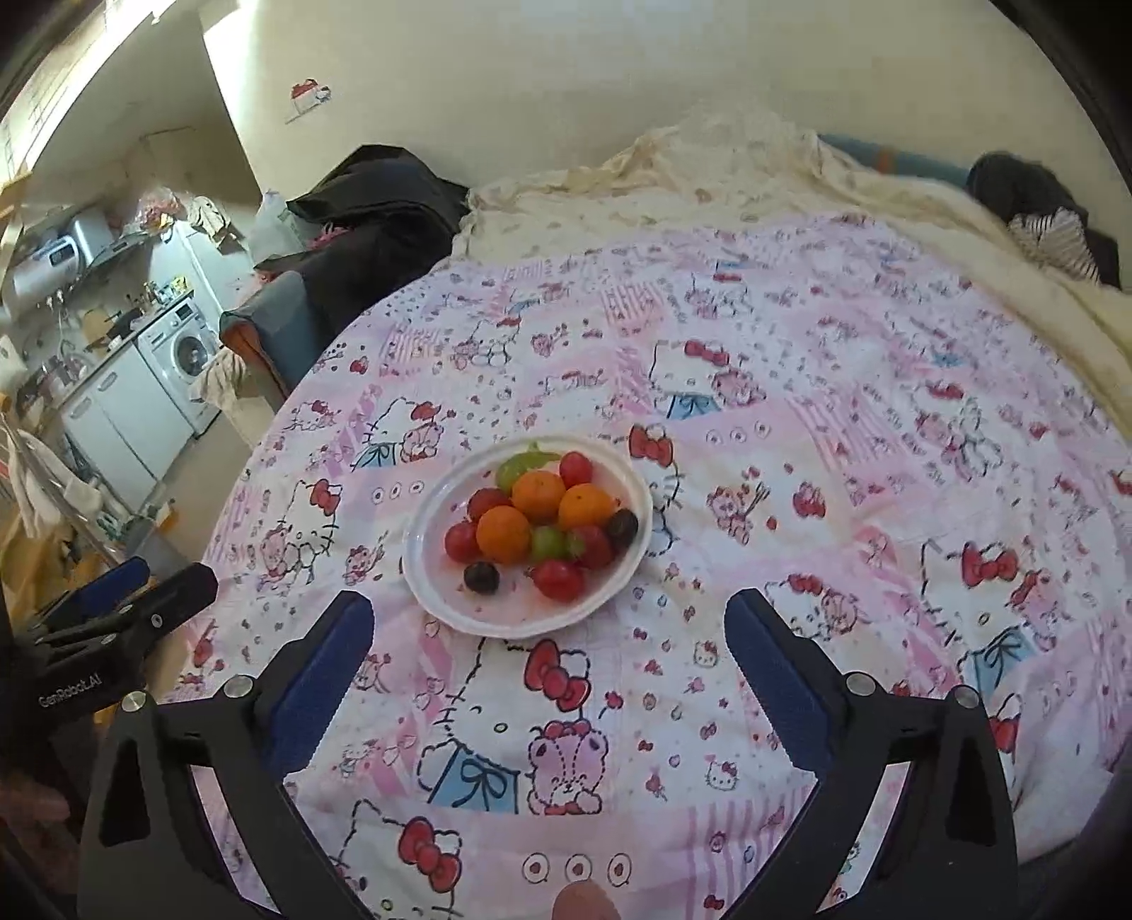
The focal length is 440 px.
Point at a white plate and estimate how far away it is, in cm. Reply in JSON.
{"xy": [516, 611], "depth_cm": 30.0}
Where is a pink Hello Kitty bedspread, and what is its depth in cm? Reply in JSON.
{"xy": [847, 436], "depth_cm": 29.7}
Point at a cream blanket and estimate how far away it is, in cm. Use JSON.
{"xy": [733, 167], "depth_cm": 102.8}
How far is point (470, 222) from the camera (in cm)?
118.0
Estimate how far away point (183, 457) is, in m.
1.983
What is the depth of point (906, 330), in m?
0.378
